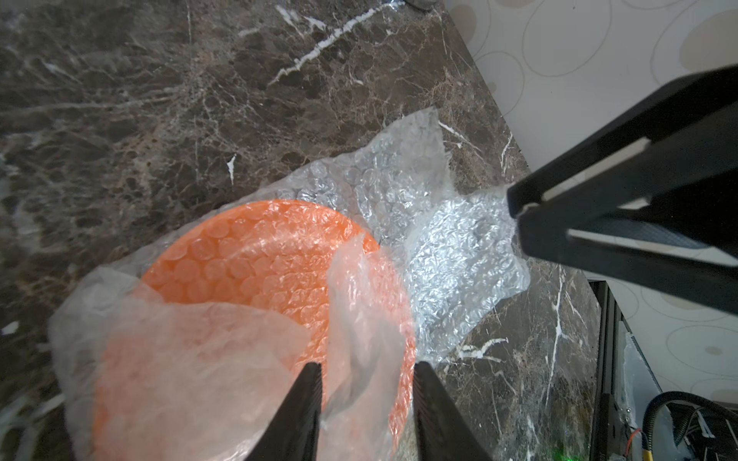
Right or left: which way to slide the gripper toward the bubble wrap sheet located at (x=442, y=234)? Pretty sure it's right.
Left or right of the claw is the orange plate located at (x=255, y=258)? Left, I think.
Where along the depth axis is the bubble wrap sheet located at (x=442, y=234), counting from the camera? 9.3 inches, roughly.
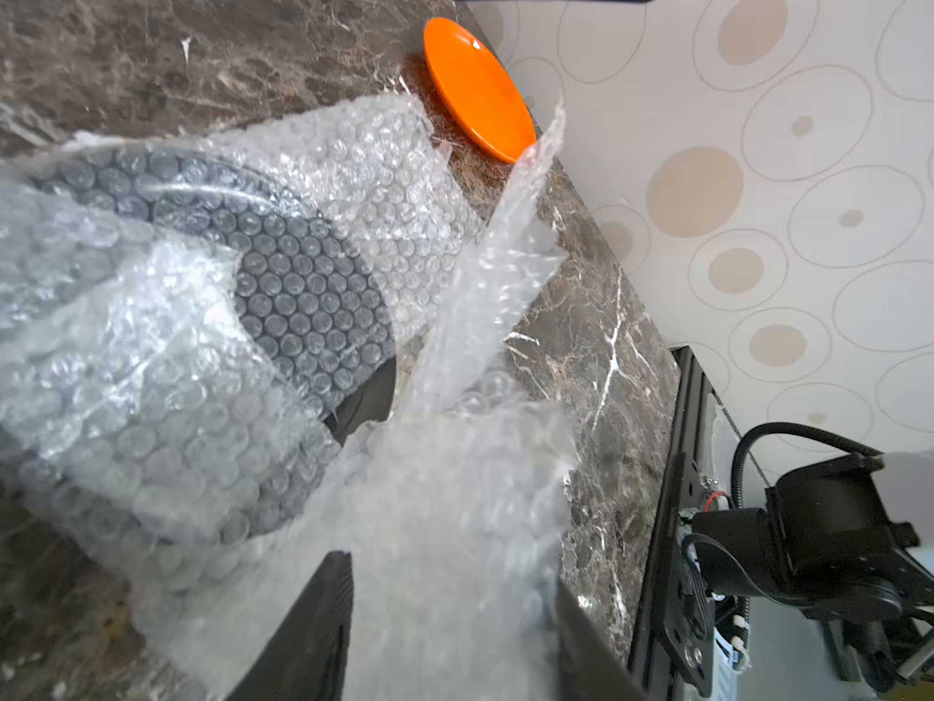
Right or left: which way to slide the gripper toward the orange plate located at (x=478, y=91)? Pretty sure it's right.
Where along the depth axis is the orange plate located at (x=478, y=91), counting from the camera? 15.6 inches, roughly.
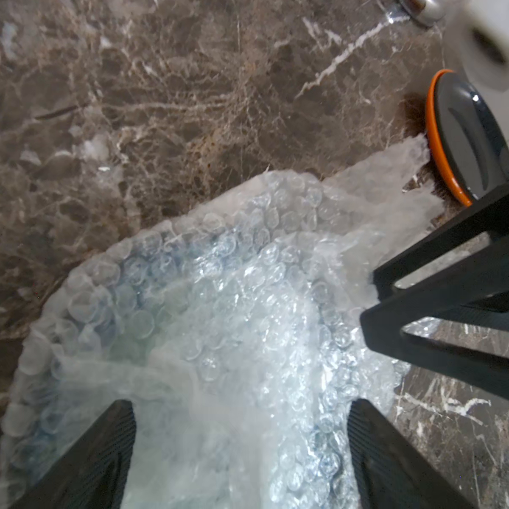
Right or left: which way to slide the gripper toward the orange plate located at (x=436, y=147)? Pretty sure it's right.
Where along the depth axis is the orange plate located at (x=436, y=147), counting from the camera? 10.3 inches, roughly.
